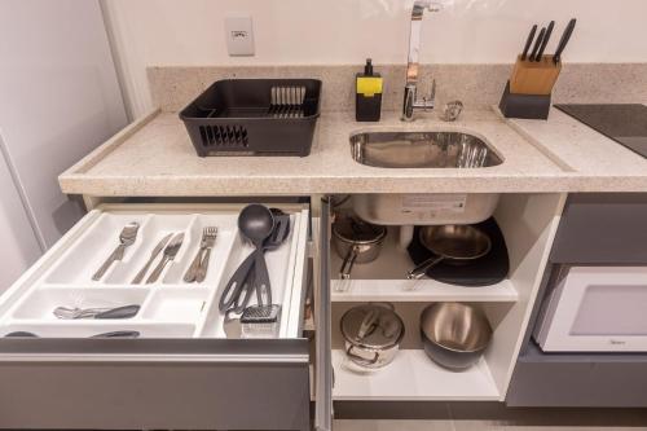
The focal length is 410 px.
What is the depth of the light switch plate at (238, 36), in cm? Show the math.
Edges: (240, 15), (240, 56)
True span ≈ 12.0 cm
Span in pixels = 56 − 15 = 41 px
Depth = focal length × true span / span in pixels = 410 × 12.0 / 41 = 120.0 cm
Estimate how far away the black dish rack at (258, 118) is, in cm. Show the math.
Edges: (178, 114), (319, 113)
True span ≈ 32.2 cm
Span in pixels = √((319 − 178)² + (114 − 113)²) = 141 px
Depth = focal length × true span / span in pixels = 410 × 32.2 / 141 = 93.6 cm
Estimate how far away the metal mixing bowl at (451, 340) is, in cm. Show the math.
Edges: (420, 333), (492, 333)
True span ≈ 24.1 cm
Span in pixels = 492 − 420 = 72 px
Depth = focal length × true span / span in pixels = 410 × 24.1 / 72 = 137.2 cm
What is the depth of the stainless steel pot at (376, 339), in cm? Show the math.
Edges: (340, 330), (405, 330)
True span ≈ 21.1 cm
Span in pixels = 405 − 340 = 65 px
Depth = focal length × true span / span in pixels = 410 × 21.1 / 65 = 133.1 cm
